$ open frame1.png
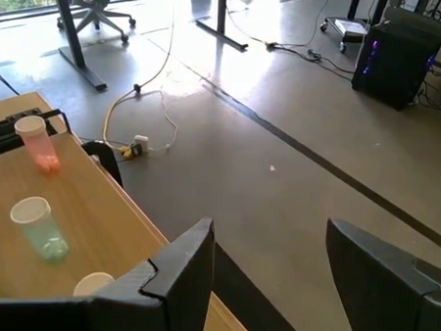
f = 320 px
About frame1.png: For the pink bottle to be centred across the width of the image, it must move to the right.
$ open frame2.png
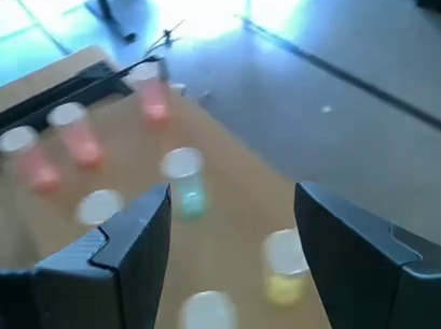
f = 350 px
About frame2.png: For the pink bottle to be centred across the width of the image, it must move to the right.
